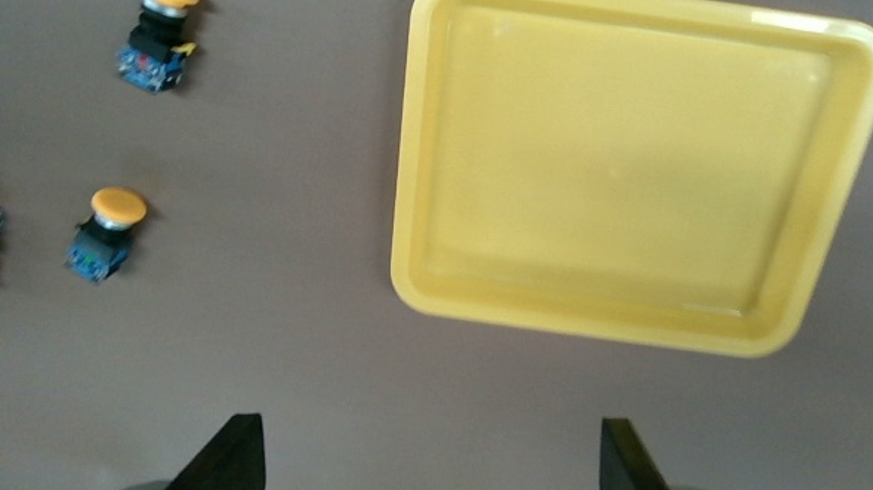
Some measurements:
Query: Pulling the yellow tray at (629,165) to centre it in the picture: is the leading edge its left or right side?
Result: Left
Query: If the hand sits mid-frame, which side of it, right or left, has more room to spare because of the yellow tray at (629,165)?
Result: Left
